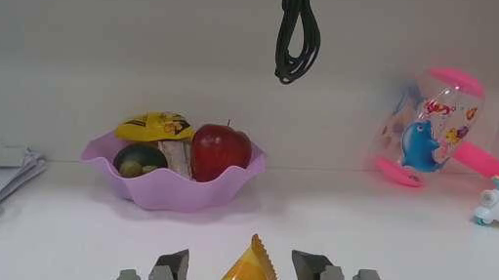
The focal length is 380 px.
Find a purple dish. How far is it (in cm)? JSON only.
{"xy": [161, 189], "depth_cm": 39.4}
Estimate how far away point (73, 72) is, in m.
0.52
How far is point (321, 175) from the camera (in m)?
0.59
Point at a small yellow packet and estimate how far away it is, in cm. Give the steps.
Pixel: (152, 126)
Edge pixels: (118, 126), (190, 126)
Apparent size = 190 − 118 = 72 px
Actual size ≈ 8.6 cm
Depth = focal length × actual size ÷ apparent size = 380 × 8.6 ÷ 72 = 45.4 cm
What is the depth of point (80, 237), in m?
0.36
